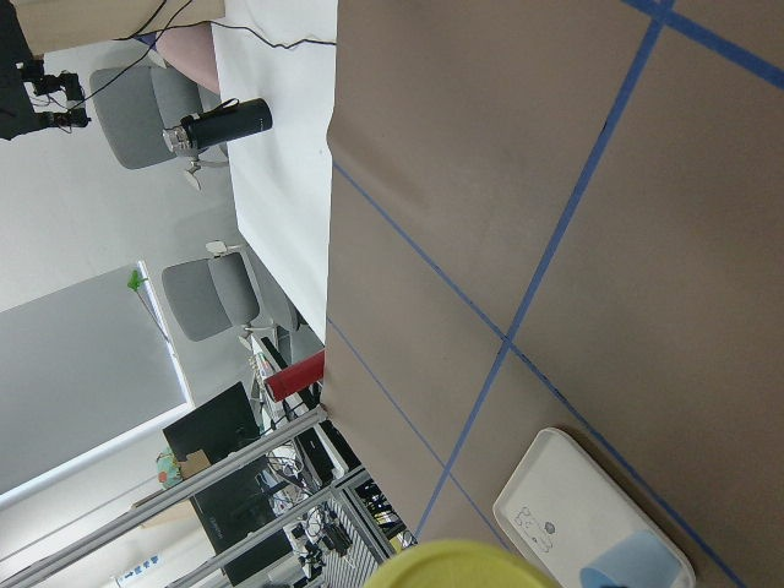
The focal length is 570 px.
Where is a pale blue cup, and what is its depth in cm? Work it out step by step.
Position in the image: (638, 562)
Edges: (595, 559), (676, 559)
Size in pixels = 676 - 595 = 81 px
Actual size: about 8.1 cm
Distance = focal length * actual size / size in pixels = 570 * 8.1 / 81 = 57.0 cm
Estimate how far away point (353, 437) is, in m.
1.380
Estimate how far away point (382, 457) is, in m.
1.260
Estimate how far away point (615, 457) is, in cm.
61.8
